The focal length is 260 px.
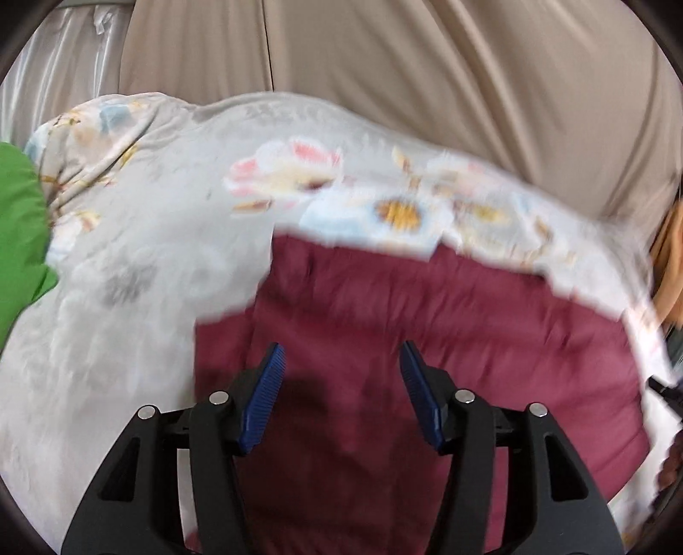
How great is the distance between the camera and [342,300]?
0.591 feet

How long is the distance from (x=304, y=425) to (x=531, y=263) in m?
0.418

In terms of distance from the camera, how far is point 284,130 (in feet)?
1.356

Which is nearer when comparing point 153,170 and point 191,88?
point 153,170

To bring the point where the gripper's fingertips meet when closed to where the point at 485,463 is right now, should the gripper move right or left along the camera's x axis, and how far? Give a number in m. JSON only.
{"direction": "right", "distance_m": 0.035}

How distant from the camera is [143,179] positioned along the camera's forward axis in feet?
1.013

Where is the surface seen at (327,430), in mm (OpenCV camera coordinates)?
(-8, 85, 128)

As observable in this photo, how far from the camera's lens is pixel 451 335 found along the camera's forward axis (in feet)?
0.566

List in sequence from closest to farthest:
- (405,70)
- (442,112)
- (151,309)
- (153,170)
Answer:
(151,309)
(153,170)
(405,70)
(442,112)

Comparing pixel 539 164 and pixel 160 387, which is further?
pixel 539 164

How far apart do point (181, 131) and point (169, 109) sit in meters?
0.079

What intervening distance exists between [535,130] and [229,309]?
26.15 inches

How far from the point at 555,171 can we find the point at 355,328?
0.680 metres

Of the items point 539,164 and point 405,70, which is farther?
point 539,164

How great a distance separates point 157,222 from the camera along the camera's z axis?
10.71 inches

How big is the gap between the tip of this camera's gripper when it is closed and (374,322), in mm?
50

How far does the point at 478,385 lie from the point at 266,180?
361 mm

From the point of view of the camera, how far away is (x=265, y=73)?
16.20 inches

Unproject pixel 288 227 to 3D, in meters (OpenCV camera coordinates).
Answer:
(-0.064, -0.058, 0.305)

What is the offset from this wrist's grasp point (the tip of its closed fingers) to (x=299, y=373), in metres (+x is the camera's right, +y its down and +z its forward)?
(-0.026, 0.023, 0.018)

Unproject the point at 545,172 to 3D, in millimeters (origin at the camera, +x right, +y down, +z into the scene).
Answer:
(514, -263, 476)

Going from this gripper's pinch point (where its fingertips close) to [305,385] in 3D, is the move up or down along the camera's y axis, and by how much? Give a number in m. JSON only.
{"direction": "down", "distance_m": 0.030}

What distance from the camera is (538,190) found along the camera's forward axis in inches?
20.76

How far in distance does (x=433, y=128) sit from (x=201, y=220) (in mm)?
480

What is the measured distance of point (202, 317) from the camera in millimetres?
196

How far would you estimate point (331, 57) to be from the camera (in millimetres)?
380

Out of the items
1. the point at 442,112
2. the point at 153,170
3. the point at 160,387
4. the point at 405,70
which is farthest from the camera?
the point at 442,112
